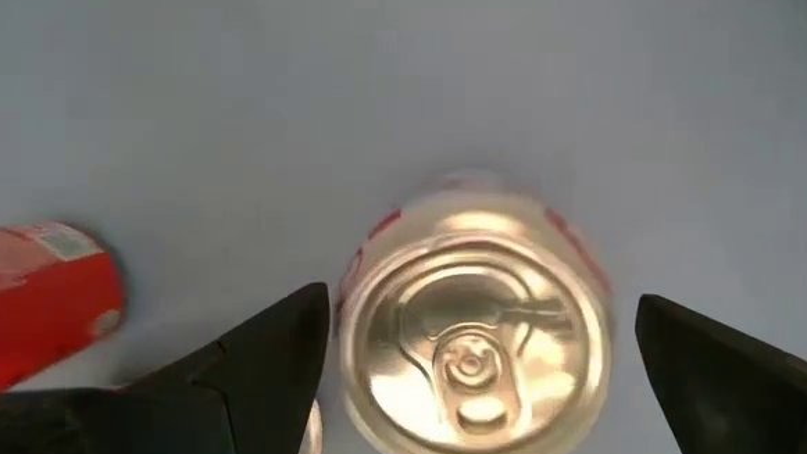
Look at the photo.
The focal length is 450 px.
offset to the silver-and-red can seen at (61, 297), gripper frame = 16.6 cm left; 3.0 cm down; 6.4 cm forward
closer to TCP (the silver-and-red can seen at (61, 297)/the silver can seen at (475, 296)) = silver can
